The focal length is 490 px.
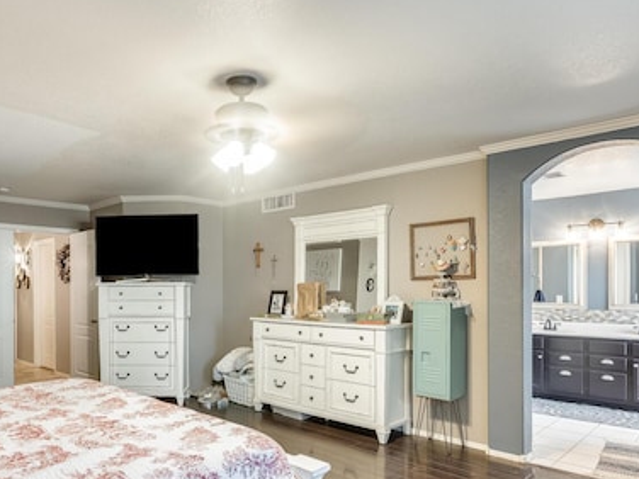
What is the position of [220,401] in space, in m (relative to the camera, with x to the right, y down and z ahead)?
(-1.06, 1.72, 4.95)

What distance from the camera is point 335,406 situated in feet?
14.0

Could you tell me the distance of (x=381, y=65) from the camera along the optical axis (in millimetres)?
2515

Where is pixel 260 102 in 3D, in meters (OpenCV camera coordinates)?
(-0.36, -0.78, 2.90)

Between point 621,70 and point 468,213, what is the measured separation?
5.31ft

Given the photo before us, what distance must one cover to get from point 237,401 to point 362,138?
121 inches

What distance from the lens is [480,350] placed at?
13.5 ft

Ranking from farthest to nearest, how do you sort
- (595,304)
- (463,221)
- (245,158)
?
(595,304), (463,221), (245,158)

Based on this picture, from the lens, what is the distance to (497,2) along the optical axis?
2.06 m

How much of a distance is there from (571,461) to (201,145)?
3.59 metres

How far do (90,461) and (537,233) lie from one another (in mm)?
6015

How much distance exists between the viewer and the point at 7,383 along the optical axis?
16.4 ft

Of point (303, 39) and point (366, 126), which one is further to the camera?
point (366, 126)

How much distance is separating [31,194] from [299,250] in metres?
3.07

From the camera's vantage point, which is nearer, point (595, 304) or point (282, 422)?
point (282, 422)

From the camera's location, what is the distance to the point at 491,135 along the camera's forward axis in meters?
3.75

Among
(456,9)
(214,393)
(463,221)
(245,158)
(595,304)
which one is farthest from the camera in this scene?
(595,304)

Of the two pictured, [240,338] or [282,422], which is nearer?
[282,422]

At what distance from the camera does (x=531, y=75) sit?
9.05 feet

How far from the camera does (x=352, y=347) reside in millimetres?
4211

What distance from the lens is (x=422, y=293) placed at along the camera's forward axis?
4419mm

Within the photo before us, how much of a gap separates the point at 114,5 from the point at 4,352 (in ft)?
15.7

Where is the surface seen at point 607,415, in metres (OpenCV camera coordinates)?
(2.75, 1.74, 5.19)
